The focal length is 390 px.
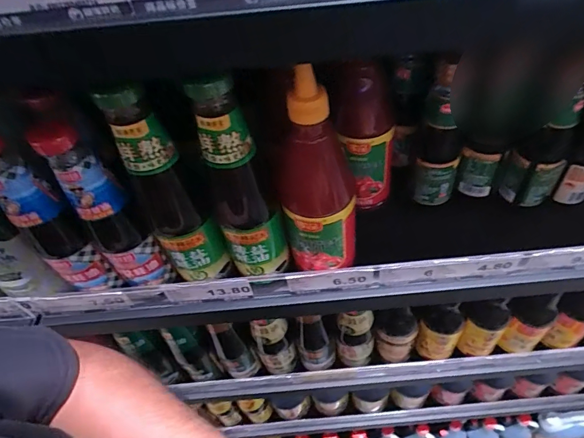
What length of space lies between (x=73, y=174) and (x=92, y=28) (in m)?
0.145

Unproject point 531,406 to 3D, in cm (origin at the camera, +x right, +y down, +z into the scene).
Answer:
(54.1, 42.4, 83.5)

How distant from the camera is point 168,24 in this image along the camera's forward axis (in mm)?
198

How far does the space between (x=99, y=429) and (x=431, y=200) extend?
39.6 centimetres

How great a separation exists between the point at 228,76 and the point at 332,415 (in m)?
0.821

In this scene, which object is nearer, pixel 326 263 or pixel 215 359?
pixel 326 263

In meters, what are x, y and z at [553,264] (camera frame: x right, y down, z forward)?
(0.280, 0.048, 0.394)

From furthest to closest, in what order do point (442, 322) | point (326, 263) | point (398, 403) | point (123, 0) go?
point (398, 403)
point (442, 322)
point (326, 263)
point (123, 0)

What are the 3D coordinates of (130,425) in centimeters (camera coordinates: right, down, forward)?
(-13.2, 17.0, 33.1)

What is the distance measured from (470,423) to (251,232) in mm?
979

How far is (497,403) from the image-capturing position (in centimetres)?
83.2

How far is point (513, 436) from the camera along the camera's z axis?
0.999 metres

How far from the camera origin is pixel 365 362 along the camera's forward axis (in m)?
0.621

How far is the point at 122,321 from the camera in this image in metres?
0.440

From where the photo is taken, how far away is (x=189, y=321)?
1.443 ft

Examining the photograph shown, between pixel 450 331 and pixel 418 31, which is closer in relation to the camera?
pixel 418 31

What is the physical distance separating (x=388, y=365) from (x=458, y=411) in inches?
14.25

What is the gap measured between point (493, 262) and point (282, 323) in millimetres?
284

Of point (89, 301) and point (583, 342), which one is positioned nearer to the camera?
point (89, 301)

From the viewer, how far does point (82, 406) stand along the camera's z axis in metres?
0.337

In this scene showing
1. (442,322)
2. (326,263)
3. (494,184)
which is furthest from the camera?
(442,322)

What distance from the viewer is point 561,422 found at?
0.946m

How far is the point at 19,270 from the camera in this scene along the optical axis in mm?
402
